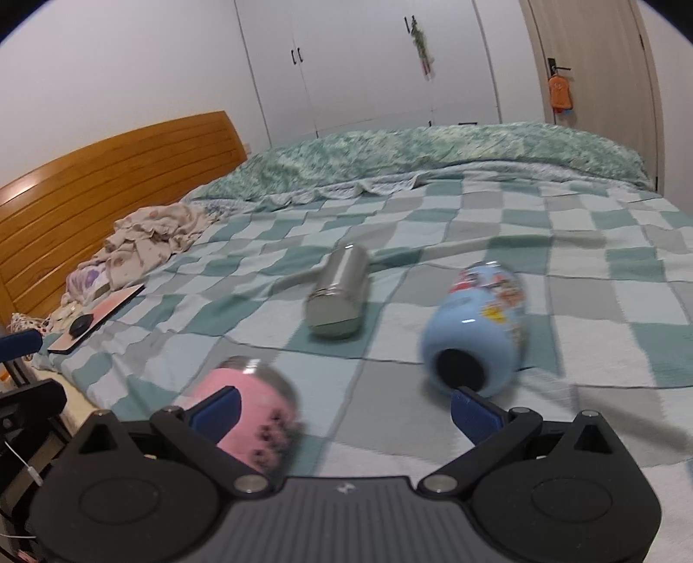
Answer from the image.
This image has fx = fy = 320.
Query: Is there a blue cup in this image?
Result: Yes
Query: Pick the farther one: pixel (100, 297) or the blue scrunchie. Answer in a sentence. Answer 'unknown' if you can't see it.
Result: unknown
